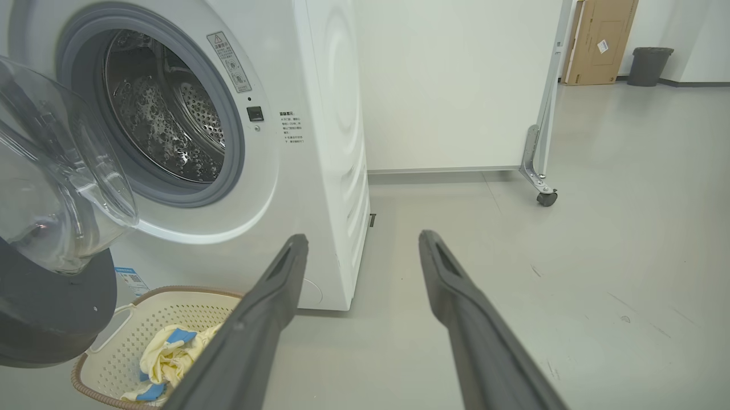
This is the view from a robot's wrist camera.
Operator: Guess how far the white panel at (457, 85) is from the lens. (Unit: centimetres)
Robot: 93.5cm
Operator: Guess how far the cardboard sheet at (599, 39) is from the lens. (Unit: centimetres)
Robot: 226.8cm
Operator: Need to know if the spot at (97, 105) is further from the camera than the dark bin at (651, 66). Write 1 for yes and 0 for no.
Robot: 0
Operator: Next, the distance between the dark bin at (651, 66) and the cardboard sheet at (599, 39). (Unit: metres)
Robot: 0.502m
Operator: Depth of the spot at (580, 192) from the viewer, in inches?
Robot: 39.0in
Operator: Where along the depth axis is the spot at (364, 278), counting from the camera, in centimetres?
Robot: 74.1cm
